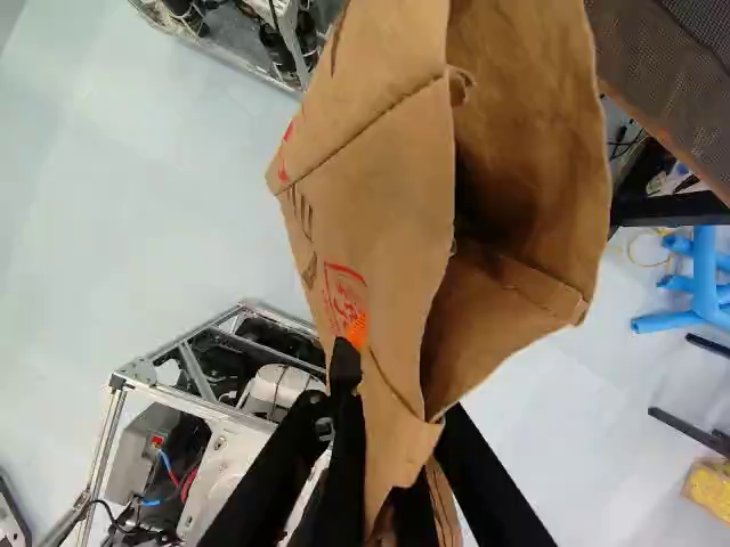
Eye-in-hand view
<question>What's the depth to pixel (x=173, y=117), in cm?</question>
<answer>85.5 cm</answer>
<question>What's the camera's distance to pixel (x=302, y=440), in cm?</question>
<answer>10.9 cm</answer>
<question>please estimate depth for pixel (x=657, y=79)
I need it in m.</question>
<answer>0.310 m</answer>
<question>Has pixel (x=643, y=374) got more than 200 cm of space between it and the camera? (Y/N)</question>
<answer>N</answer>
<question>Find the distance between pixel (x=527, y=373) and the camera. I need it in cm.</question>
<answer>110.2 cm</answer>
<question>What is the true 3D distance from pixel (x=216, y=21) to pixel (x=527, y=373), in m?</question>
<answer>1.616 m</answer>
